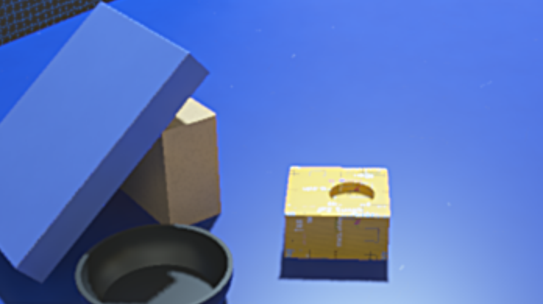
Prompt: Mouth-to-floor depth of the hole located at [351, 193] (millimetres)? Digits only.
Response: 6

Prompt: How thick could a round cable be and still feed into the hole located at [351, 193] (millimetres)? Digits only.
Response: 30

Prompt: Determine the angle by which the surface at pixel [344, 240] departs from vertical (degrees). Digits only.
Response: 0

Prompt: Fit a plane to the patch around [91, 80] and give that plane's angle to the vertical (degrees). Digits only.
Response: 51

